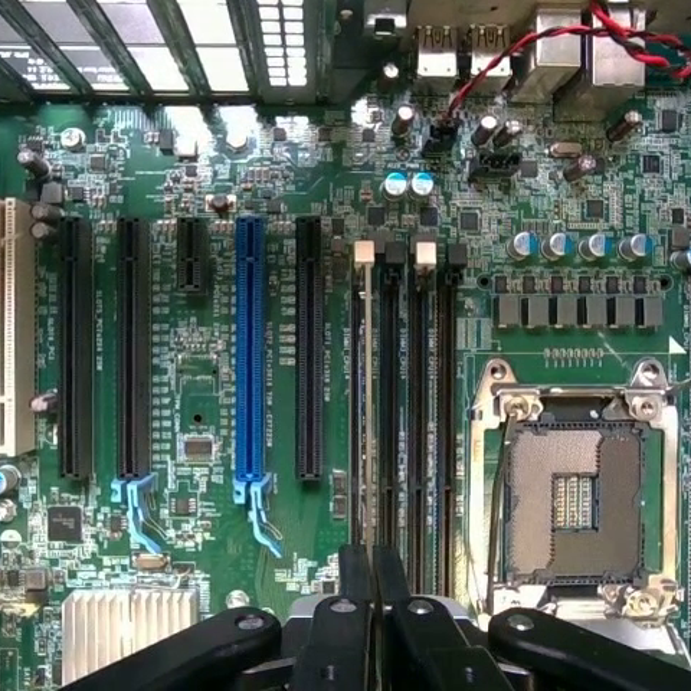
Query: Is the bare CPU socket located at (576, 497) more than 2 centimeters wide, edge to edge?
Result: yes
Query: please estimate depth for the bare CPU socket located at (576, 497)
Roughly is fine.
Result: 20 centimeters
